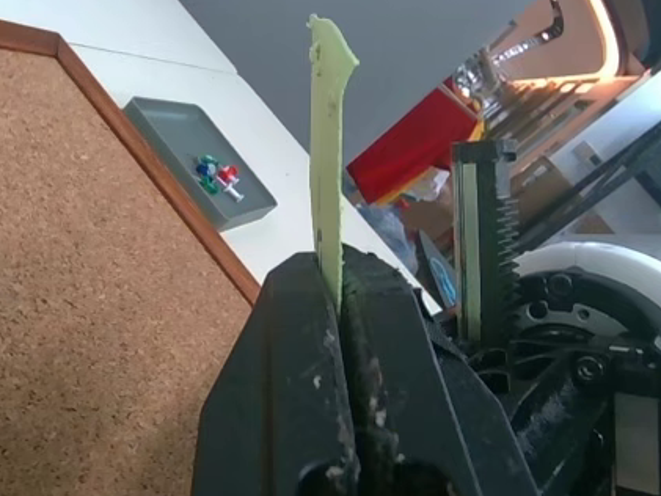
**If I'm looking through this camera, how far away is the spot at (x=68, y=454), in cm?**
Roughly 15.2 centimeters

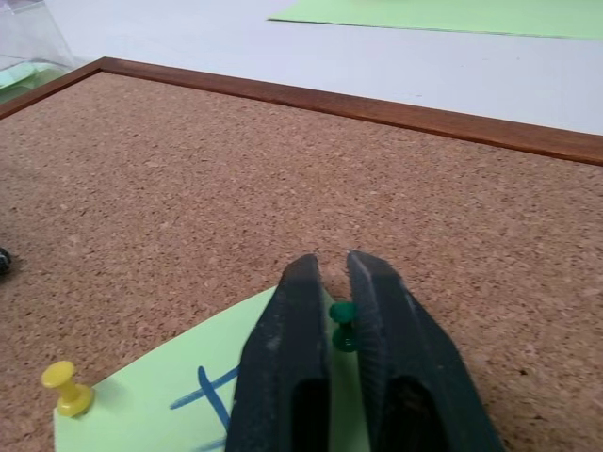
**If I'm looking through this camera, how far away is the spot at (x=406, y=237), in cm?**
Roughly 12.1 centimeters

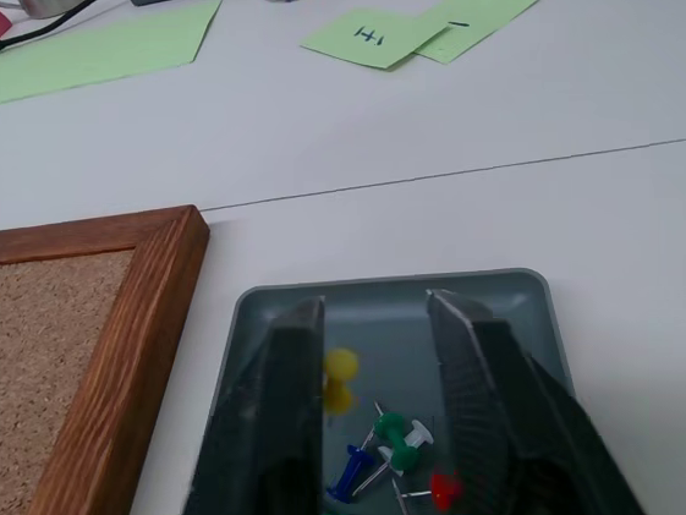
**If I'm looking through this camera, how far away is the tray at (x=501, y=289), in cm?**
Roughly 14.0 centimeters

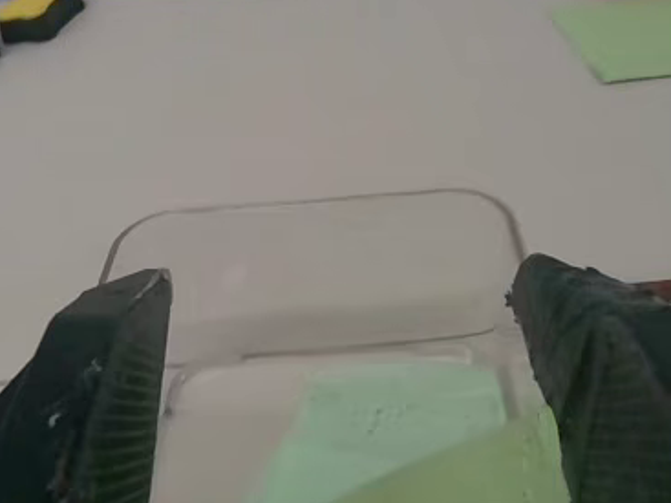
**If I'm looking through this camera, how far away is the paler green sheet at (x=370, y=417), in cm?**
Roughly 23.1 centimeters

